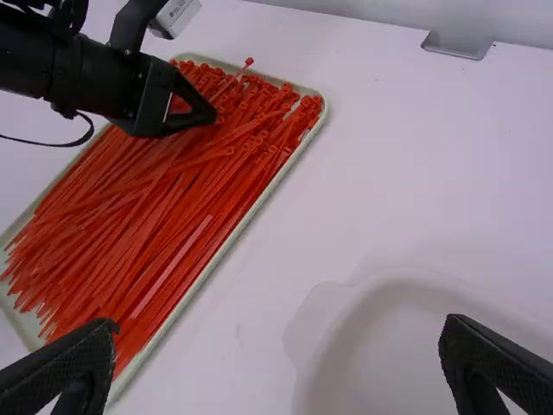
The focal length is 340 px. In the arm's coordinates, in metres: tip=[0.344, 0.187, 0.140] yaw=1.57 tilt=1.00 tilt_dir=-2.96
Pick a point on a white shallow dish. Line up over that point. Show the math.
White shallow dish: pixel (406, 345)
Where the gripper would land: (348, 378)
Gap right in the image ≈ 0.042 m
Gap up in the image ≈ 0.020 m
Image right, in the arm's axes = (cos(yaw), sin(yaw)) = (cos(1.57), sin(1.57)) = (0.001, 1.000)
Image up, in the arm's axes = (-sin(yaw), cos(yaw)) = (-1.000, 0.001)
Move = gap right * image right + gap up * image up = 0.042 * (0.001, 1.000) + 0.020 * (-1.000, 0.001) = (-0.020, 0.042) m
Goal = tip + move = (0.344, 0.187) + (-0.020, 0.042) = (0.324, 0.229) m
Length of the move = sqrt((-0.020)^2 + 0.042^2) = 0.047 m
Lined up before the move (within 0.02 m)? 0.047 >= 0.02, so no
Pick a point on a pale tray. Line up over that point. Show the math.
Pale tray: pixel (273, 184)
Where the gripper would land: (348, 378)
Gap right in the image ≈ -0.052 m
Gap up in the image ≈ 0.168 m
Image right, in the arm's axes = (cos(yaw), sin(yaw)) = (cos(1.57), sin(1.57)) = (0.001, 1.000)
Image up, in the arm's axes = (-sin(yaw), cos(yaw)) = (-1.000, 0.001)
Move = gap right * image right + gap up * image up = -0.052 * (0.001, 1.000) + 0.168 * (-1.000, 0.001) = (-0.168, -0.052) m
Goal = tip + move = (0.344, 0.187) + (-0.168, -0.052) = (0.176, 0.135) m
Length of the move = sqrt((-0.168)^2 + (-0.052)^2) = 0.176 m
Lined up before the move (within 0.02 m)? 0.176 >= 0.02, so no
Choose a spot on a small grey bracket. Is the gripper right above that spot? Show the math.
Small grey bracket: pixel (458, 44)
Where the gripper would land: (348, 378)
Gap right in the image ≈ 0.153 m
Gap up in the image ≈ 0.322 m
Image right, in the arm's axes = (cos(yaw), sin(yaw)) = (cos(1.57), sin(1.57)) = (0.001, 1.000)
Image up, in the arm's axes = (-sin(yaw), cos(yaw)) = (-1.000, 0.001)
Move = gap right * image right + gap up * image up = 0.153 * (0.001, 1.000) + 0.322 * (-1.000, 0.001) = (-0.322, 0.153) m
Goal = tip + move = (0.344, 0.187) + (-0.322, 0.153) = (0.022, 0.340) m
Length of the move = sqrt((-0.322)^2 + 0.153^2) = 0.357 m
Lined up (within 0.02 m)? 0.357 >= 0.02, so no
